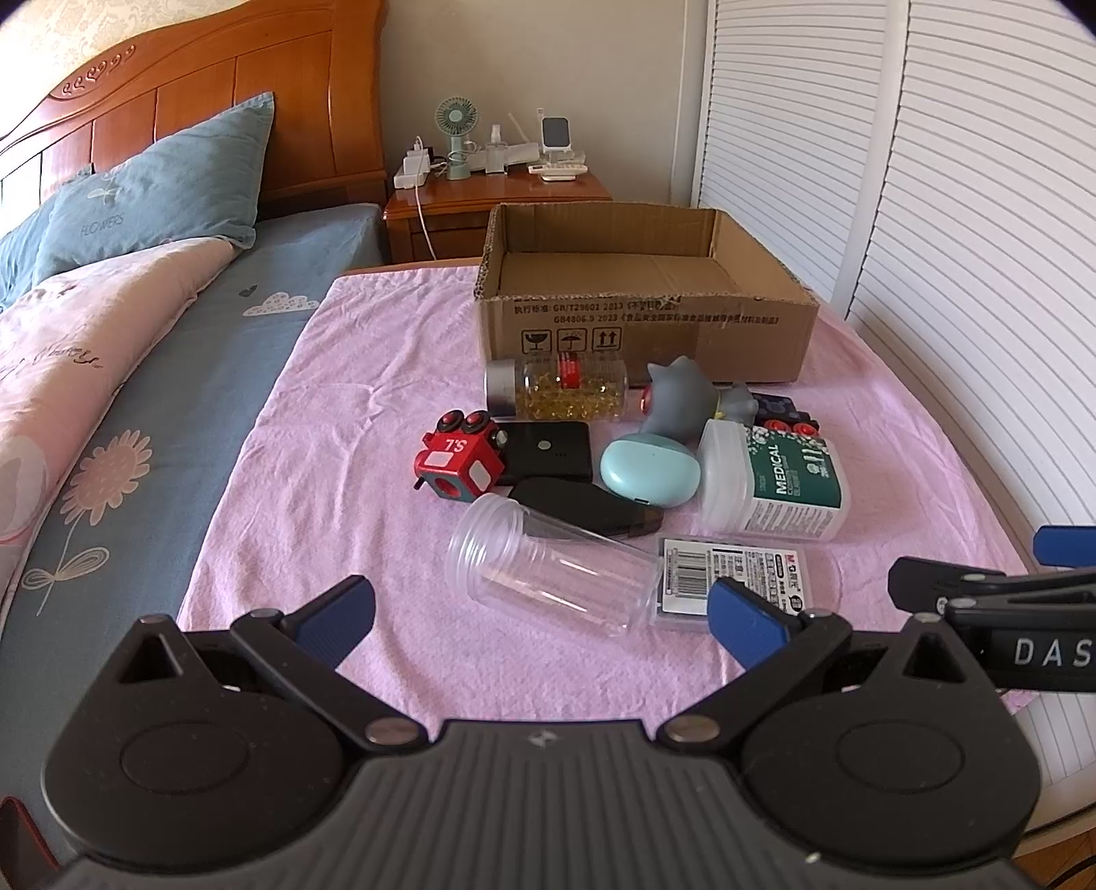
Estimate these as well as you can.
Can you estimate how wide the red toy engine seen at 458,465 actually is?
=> Roughly 49 millimetres.
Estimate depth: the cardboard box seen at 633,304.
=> Approximately 325 millimetres.
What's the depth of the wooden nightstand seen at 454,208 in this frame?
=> Approximately 928 millimetres.
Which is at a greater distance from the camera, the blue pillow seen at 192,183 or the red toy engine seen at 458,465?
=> The blue pillow is further away.
